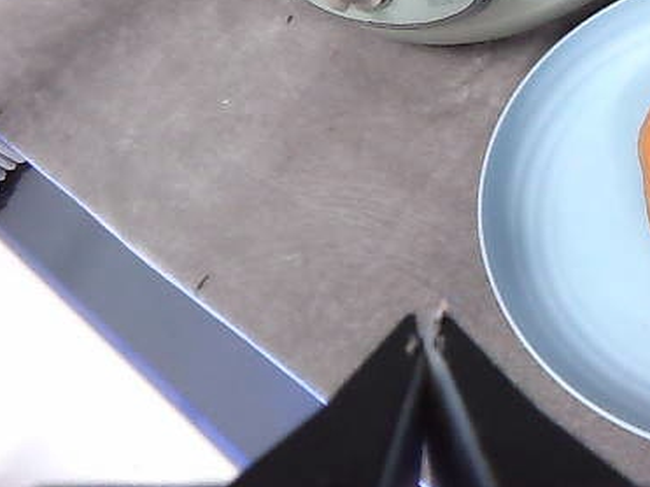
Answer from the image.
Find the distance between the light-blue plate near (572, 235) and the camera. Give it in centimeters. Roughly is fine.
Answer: 32
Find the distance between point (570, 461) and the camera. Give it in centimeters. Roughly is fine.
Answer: 8
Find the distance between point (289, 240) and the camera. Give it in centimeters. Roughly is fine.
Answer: 39
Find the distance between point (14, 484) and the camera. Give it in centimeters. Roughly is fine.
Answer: 42
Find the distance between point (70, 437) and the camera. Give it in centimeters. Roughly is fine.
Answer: 41
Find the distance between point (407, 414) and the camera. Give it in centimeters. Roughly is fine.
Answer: 10
